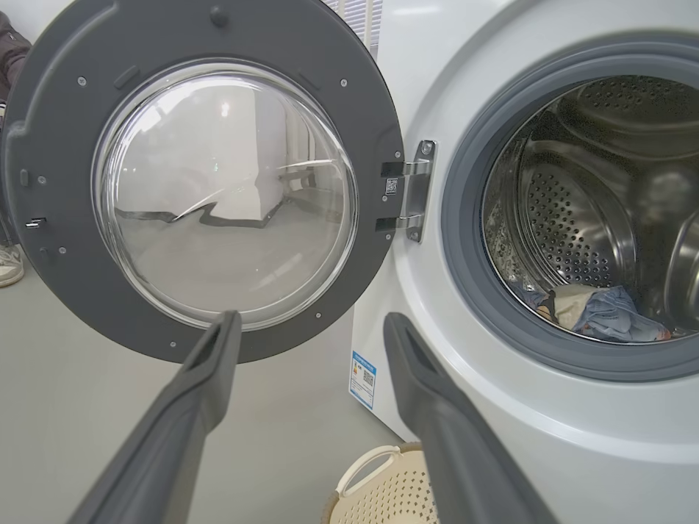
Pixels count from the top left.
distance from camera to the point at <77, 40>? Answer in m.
0.31 meters.

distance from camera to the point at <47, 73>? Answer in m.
0.31 meters.

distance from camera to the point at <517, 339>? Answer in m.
0.47 meters.

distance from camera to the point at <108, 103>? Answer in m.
0.33 meters.

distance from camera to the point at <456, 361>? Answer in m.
0.53 meters.

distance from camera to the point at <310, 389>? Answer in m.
0.78 meters.

